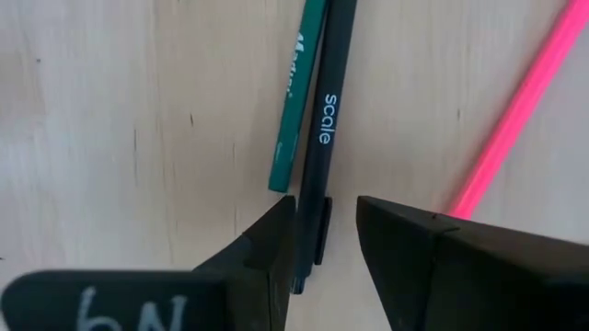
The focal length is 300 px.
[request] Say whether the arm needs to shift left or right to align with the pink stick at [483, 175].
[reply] right
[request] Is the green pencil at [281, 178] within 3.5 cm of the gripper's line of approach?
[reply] yep
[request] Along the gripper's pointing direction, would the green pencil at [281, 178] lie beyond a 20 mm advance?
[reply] nope
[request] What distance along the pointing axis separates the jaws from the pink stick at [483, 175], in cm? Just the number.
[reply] 1.4
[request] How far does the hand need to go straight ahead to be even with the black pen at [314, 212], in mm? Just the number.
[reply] 5
